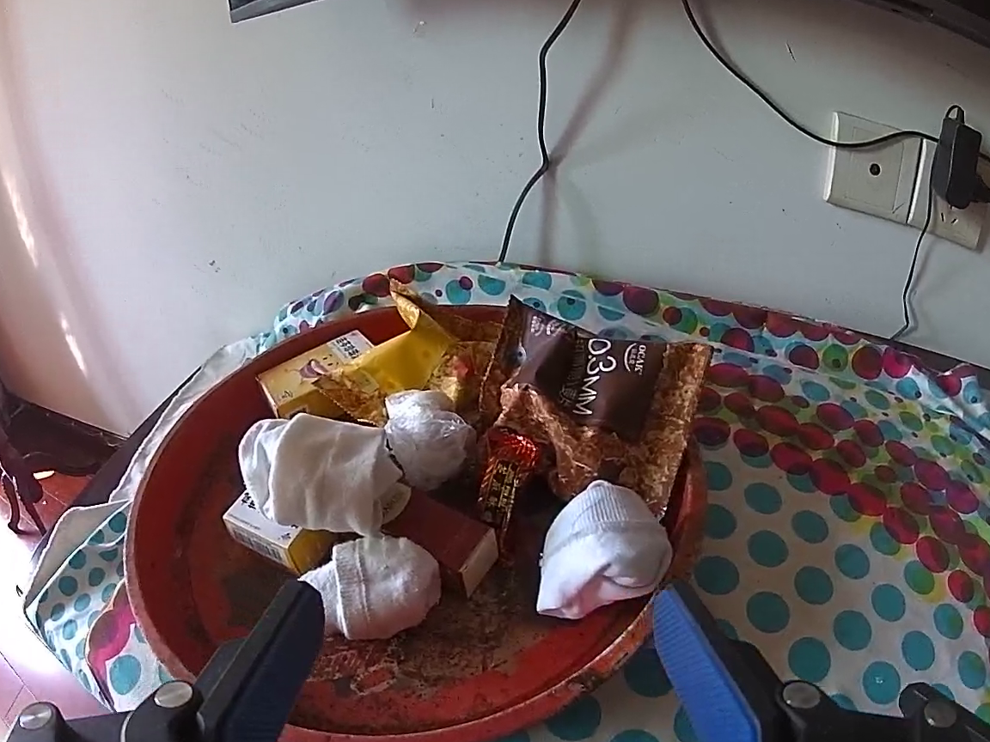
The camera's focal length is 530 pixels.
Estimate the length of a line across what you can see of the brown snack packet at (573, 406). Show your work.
Real span ≈ 11.5 cm
Edges: (483, 385), (688, 434)
Span in pixels = sqrt((688 - 483)^2 + (434 - 385)^2) = 211 px
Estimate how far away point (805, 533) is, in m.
0.26
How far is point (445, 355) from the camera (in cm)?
31.4
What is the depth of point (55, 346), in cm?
105.4
